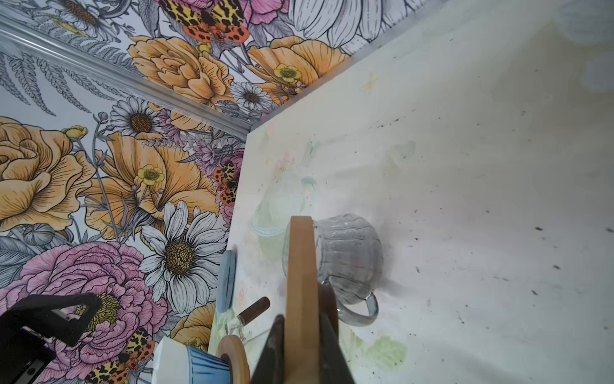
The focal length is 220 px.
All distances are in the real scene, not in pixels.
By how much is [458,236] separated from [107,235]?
0.79 meters

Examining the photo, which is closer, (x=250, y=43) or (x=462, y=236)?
(x=462, y=236)

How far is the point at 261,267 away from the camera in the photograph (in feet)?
1.68

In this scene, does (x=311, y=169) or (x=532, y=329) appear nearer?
(x=532, y=329)

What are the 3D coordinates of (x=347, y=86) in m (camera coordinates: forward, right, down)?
(0.381, 0.082, -0.194)

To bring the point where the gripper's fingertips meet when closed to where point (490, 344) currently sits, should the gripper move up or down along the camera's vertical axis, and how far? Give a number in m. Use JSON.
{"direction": "down", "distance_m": 0.058}

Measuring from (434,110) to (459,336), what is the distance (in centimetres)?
22.1

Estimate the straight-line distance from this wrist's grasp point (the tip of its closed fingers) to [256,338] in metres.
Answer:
0.45

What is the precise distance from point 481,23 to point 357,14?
181 mm

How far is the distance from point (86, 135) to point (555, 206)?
880mm

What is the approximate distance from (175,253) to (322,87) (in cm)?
63.3

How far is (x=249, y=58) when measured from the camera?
0.47 meters

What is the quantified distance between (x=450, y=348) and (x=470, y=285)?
58 millimetres

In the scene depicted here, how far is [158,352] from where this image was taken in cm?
24.5

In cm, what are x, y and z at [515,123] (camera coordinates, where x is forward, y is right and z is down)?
(19.1, 19.0, -6.7)

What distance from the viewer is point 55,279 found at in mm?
537

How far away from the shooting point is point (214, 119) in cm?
73.9

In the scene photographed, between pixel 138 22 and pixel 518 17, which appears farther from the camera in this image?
pixel 138 22

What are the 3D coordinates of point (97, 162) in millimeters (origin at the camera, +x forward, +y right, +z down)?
(583, -552, -104)

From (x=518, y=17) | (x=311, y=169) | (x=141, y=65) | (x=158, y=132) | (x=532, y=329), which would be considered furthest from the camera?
(x=158, y=132)

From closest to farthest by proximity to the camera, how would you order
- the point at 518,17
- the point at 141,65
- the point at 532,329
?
the point at 532,329
the point at 518,17
the point at 141,65

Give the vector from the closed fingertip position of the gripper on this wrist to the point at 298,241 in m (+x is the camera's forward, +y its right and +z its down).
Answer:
(0.004, 0.000, -0.034)

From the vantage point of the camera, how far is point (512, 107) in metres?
0.19

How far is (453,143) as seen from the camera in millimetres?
227

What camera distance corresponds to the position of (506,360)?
168mm

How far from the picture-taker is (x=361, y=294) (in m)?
0.25

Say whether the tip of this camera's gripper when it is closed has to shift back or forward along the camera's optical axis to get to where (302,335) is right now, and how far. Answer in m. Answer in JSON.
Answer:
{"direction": "back", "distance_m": 0.021}
